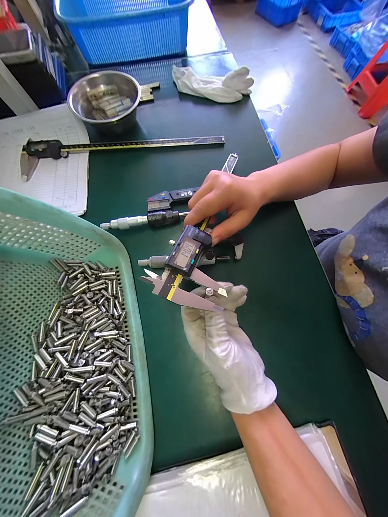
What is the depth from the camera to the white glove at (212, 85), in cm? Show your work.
Edge pixels: (173, 80), (254, 82)
Actual size across the line of sight ~ 18.0 cm
Size in the image = sqrt((254 - 173)**2 + (82 - 80)**2) = 81 px
Focal length ~ 160 px
Distance = focal length * actual size / size in the image = 160 * 18.0 / 81 = 35.6 cm
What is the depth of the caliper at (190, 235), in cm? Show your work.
Edge pixels: (236, 154), (142, 280)
Actual size across the line of sight ~ 21.0 cm
Size in the image = sqrt((236 - 142)**2 + (280 - 154)**2) = 157 px
Distance = focal length * actual size / size in the image = 160 * 21.0 / 157 = 21.4 cm
